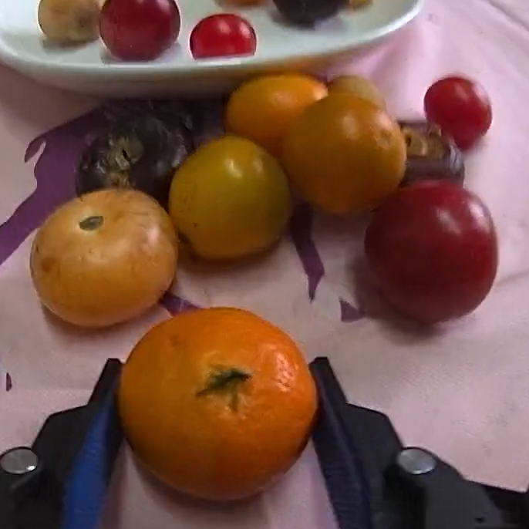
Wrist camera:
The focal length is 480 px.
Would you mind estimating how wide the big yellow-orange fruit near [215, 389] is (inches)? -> 1.7 inches
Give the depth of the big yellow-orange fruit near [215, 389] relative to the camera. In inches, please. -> 3.6 inches
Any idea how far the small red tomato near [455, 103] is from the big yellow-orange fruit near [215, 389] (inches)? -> 5.9 inches
